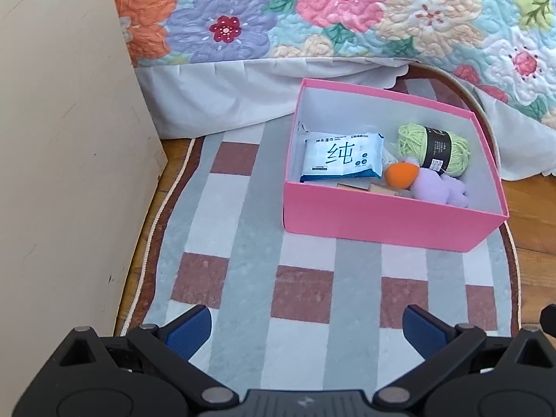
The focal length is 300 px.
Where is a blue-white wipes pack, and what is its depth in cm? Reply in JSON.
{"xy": [341, 157], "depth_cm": 42.7}
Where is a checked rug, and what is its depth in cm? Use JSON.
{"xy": [253, 251], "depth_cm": 38.8}
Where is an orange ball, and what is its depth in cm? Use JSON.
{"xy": [400, 176], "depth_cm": 40.3}
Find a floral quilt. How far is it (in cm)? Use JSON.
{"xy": [381, 34], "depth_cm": 36.8}
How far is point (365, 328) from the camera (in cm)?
35.2
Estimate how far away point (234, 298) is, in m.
0.36
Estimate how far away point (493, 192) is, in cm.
35.2
